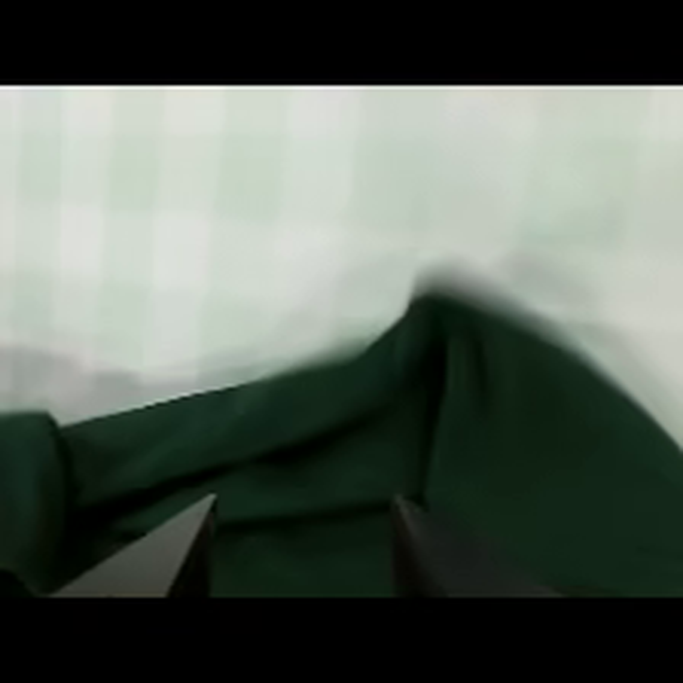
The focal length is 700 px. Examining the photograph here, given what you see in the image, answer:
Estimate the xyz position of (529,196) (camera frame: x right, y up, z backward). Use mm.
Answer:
(92, 73, -278)

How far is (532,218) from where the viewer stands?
27.8cm

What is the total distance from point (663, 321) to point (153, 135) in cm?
26.6

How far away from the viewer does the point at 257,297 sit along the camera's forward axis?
351 mm

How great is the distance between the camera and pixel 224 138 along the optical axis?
0.352m

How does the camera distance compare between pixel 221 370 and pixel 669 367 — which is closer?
pixel 669 367

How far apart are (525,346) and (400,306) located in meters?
0.058

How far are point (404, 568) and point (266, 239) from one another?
0.684 ft

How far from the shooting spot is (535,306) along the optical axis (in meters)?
0.280

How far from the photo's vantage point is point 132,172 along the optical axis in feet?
1.268

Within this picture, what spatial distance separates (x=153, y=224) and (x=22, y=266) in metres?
0.113

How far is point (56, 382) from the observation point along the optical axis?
0.435m

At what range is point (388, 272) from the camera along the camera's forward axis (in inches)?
12.30

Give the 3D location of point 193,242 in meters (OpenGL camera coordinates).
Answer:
(-0.054, 0.073, -0.369)

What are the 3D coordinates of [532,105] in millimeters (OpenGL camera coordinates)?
(92, 107, -274)

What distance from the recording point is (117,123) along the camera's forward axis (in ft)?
1.275

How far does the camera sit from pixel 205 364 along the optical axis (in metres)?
0.372

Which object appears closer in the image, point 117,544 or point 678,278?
point 678,278

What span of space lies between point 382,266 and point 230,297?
87 mm

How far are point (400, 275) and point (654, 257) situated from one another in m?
0.100

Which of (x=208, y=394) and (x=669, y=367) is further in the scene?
(x=208, y=394)
